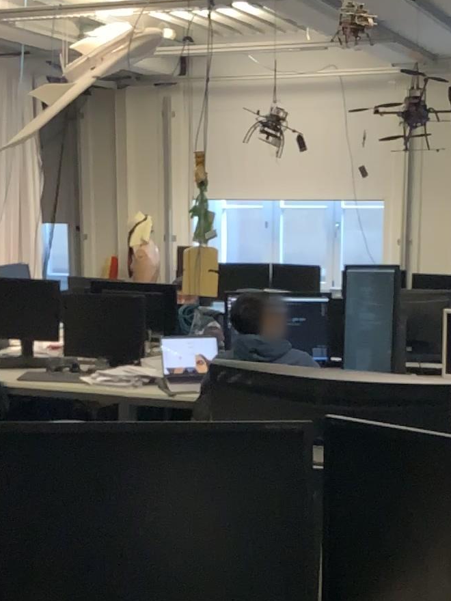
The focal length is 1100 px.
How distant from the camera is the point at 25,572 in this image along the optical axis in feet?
5.81

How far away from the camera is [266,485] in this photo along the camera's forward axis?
179 cm

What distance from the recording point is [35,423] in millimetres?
1834

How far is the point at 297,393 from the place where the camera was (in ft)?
7.49

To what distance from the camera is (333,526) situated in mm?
1767
